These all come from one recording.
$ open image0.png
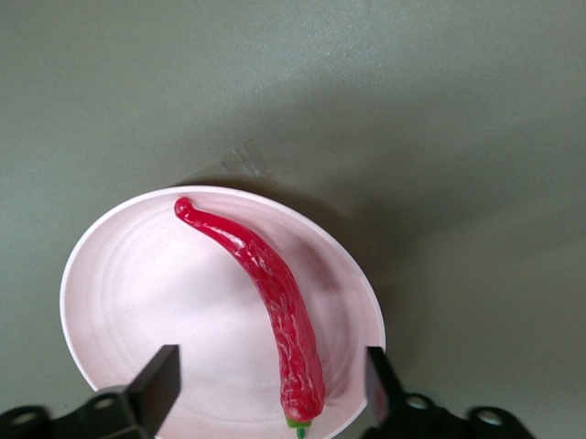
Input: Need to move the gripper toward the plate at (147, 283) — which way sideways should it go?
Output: Left.
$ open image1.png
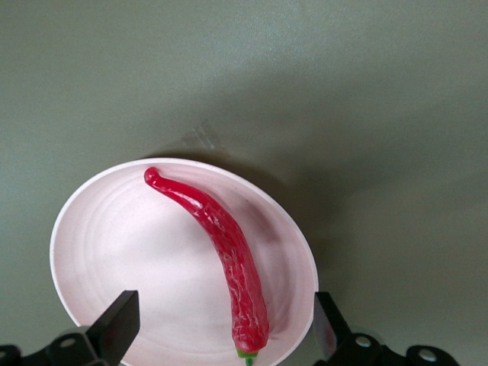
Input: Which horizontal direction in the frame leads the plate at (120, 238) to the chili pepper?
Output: Right.
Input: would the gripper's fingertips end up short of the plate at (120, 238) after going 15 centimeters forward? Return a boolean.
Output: False
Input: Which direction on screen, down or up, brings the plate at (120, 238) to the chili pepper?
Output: Down.
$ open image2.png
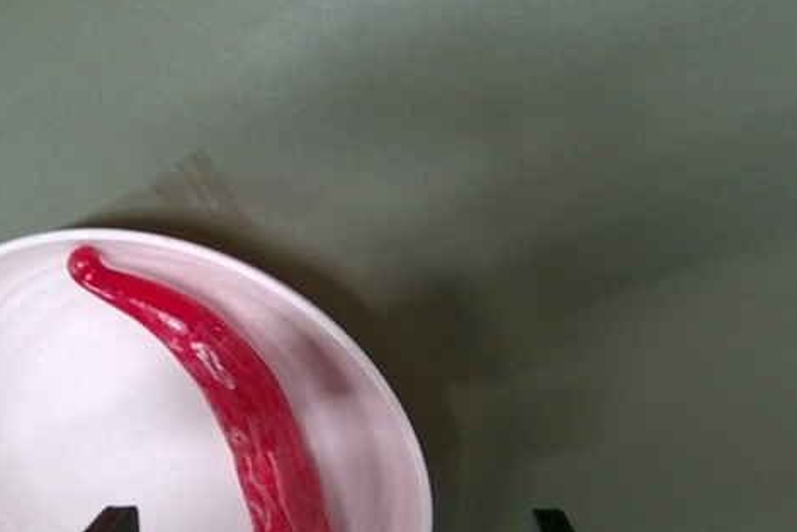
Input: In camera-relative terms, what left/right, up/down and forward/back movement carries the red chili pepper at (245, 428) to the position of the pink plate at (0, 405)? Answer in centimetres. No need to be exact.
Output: Left by 10 centimeters / up by 0 centimeters / forward by 3 centimeters.
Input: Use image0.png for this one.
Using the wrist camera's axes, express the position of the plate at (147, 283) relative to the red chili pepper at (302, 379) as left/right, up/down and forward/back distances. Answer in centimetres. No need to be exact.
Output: Left by 10 centimeters / up by 5 centimeters / forward by 2 centimeters.
